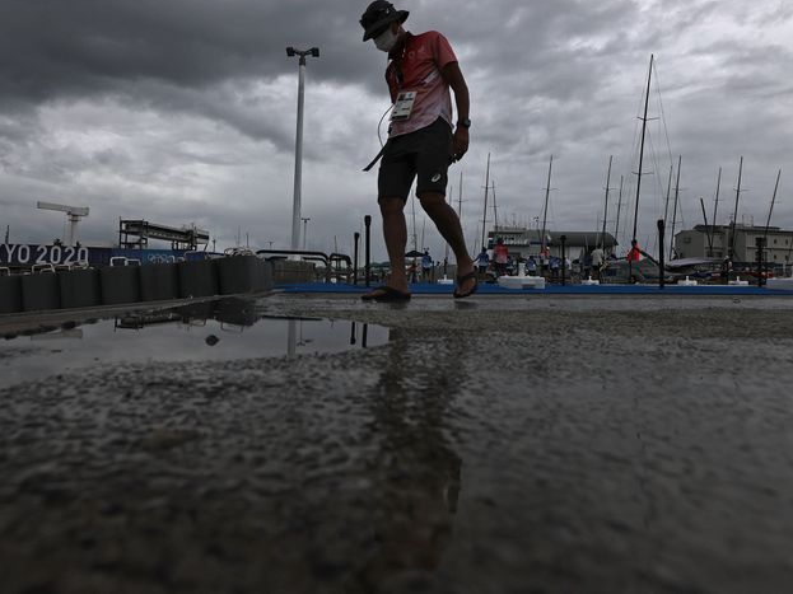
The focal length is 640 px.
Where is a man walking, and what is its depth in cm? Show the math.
Location: (418, 141)
Opposite edges: (405, 12), (410, 297)
Apparent size = √((410 − 405)² + (297 − 12)²) = 285 px
Real size ≈ 174.5 cm
Distance from the camera = focal length × real size ÷ apparent size = 640 × 174.5 ÷ 285 = 391.9 cm
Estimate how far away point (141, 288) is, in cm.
544.8
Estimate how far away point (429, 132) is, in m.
3.839
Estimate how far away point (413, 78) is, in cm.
390.0
